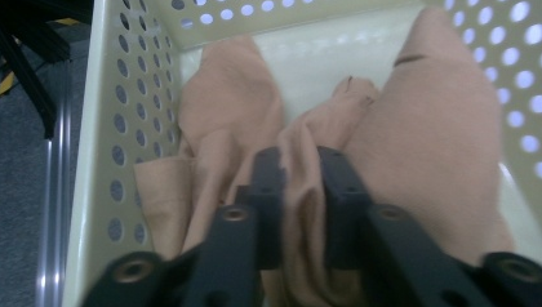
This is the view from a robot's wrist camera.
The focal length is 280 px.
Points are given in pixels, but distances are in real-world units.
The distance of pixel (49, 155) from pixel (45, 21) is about 0.47 m.
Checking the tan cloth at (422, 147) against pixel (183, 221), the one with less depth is the tan cloth at (422, 147).
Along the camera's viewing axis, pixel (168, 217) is 0.11 m out.
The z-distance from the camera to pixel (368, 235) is 0.07 m.
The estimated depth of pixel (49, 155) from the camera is 0.99 m.
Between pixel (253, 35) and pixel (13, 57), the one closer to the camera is pixel (253, 35).
